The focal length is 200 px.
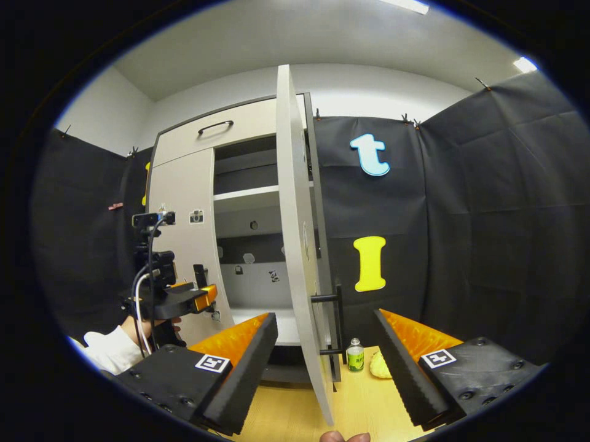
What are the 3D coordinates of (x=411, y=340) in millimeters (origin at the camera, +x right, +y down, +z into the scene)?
(66, 81, 81)

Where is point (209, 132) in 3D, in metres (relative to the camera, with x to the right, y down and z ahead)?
(-0.263, -0.298, 0.496)

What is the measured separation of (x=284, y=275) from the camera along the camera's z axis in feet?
2.524

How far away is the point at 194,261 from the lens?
0.451 metres

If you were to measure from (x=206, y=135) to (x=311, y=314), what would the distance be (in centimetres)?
57.8

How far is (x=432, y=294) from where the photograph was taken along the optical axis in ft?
2.711

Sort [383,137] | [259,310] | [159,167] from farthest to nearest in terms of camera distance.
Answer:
1. [383,137]
2. [259,310]
3. [159,167]

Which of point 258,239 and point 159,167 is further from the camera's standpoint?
point 258,239

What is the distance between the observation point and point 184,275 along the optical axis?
0.456m

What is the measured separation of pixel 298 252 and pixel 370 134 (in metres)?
1.116

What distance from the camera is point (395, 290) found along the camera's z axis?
90.1 centimetres

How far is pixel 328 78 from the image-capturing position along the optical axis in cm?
110.1

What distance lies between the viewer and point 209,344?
8.9 cm

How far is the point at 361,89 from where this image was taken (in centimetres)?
106.9

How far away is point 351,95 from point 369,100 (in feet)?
0.421

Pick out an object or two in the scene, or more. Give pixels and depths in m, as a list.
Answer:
- small green-labelled bottle [355, 356]: 0.520 m

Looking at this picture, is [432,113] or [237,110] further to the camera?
[432,113]

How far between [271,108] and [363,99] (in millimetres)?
989
